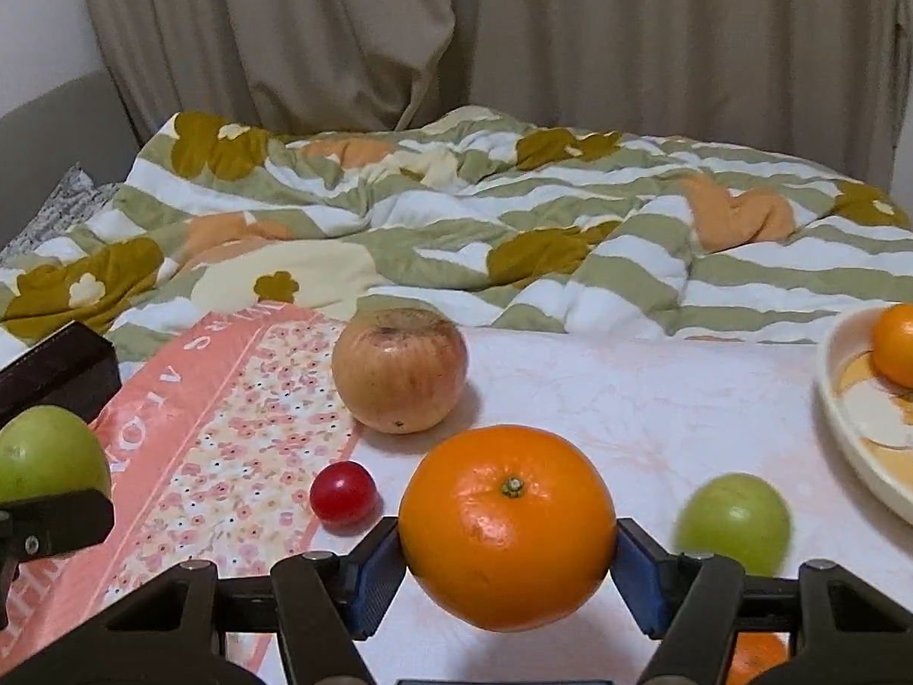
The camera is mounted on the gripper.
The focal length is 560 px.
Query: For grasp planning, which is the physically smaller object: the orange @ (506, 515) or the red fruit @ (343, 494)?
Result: the red fruit
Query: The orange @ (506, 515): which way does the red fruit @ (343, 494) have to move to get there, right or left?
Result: right
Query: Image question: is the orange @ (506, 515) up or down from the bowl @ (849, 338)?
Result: down
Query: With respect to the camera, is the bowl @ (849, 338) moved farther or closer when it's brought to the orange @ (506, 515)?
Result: closer
